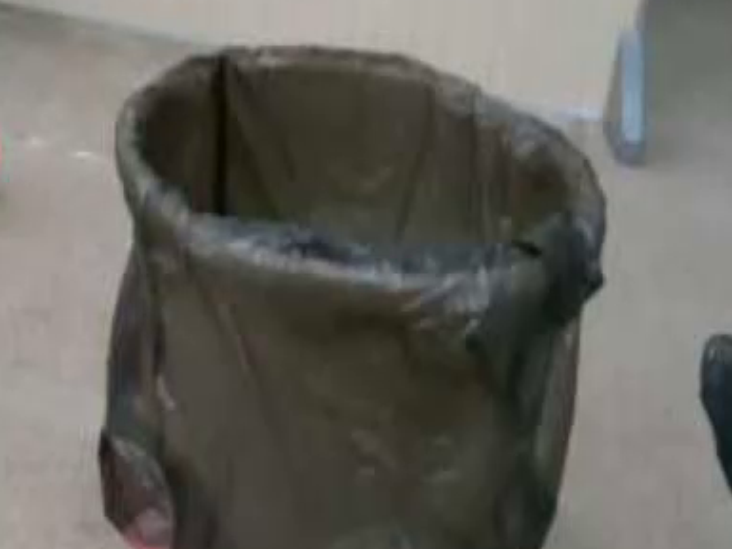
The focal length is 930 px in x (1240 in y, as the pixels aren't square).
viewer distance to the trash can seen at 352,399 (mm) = 388
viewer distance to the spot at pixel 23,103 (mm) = 1187
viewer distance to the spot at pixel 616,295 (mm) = 1021
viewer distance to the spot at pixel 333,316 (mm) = 369
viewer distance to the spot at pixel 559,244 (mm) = 394
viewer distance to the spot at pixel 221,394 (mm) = 404
